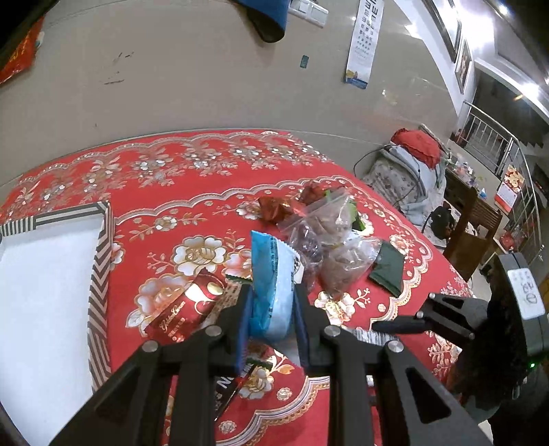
* **depth of the red packet seen at 178,315 (centimeters):** 14.9
* **depth gap the spot at 371,91 vs the spot at 356,286 (centimeters):** 52.1
* **which farther the blue-and-white snack packet seen at 270,270 or the striped box seen at 101,260:** striped box
* **estimated depth of the spot at 255,414 (centimeters):** 11.3
